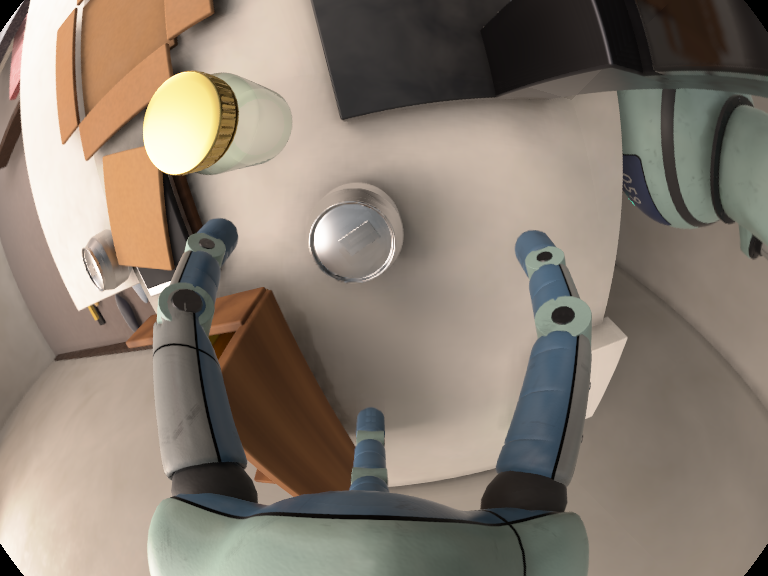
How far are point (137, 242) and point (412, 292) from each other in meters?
0.283

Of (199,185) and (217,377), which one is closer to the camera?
(217,377)

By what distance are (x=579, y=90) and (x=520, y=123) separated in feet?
0.236

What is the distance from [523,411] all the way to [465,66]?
21.9 cm

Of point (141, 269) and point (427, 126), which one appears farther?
point (141, 269)

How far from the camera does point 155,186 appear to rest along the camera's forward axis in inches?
6.78

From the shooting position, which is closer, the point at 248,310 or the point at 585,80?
the point at 585,80

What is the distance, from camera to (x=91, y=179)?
190 millimetres

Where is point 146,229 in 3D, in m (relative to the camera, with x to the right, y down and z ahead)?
(-0.223, -0.055, 0.190)

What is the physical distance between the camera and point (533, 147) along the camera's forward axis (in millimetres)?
196

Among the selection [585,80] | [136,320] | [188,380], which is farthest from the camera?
[136,320]

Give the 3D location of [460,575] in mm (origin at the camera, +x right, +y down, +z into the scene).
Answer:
(8, 29, 17)

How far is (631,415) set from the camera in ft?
1.478

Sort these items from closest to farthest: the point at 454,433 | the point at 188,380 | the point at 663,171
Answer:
the point at 188,380 → the point at 663,171 → the point at 454,433

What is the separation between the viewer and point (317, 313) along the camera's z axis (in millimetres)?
274

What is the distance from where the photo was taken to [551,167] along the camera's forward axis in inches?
8.02

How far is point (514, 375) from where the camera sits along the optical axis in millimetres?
328

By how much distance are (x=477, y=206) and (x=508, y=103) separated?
9.7cm

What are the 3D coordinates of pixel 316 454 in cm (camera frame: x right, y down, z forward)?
(-6.1, 15.0, 21.5)

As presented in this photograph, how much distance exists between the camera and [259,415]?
154mm

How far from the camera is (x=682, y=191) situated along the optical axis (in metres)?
0.181

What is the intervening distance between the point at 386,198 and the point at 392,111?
0.075 m
